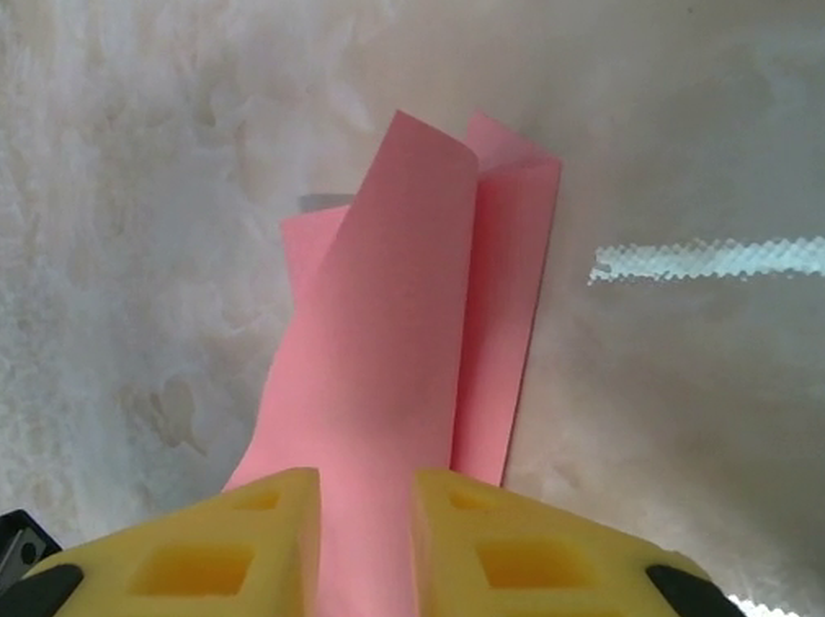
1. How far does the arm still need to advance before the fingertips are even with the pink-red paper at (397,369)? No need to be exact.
about 37 mm
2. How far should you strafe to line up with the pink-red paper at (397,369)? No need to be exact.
right by 6 mm
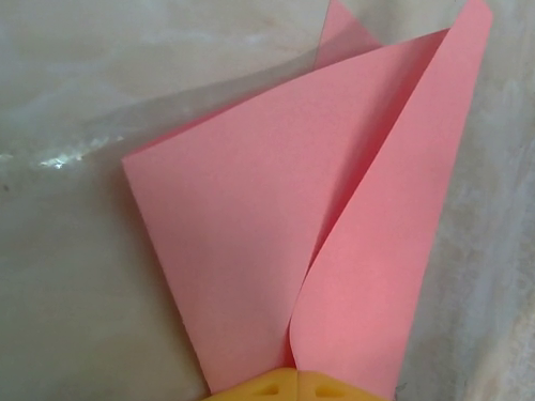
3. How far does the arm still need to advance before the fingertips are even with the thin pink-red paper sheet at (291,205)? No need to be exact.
about 7 mm
